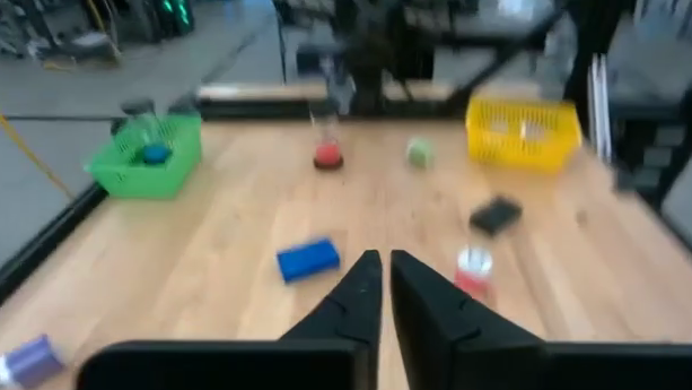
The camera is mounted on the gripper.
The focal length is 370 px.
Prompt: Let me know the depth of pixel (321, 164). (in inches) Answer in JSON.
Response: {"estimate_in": 21}

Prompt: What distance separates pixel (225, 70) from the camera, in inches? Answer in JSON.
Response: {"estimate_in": 121}

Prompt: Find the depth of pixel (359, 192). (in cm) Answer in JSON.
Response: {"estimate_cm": 50}

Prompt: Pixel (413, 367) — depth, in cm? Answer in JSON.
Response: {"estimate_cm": 8}

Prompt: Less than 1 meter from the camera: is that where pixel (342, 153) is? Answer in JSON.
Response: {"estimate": true}

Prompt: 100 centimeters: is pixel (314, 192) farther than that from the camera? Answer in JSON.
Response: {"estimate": false}

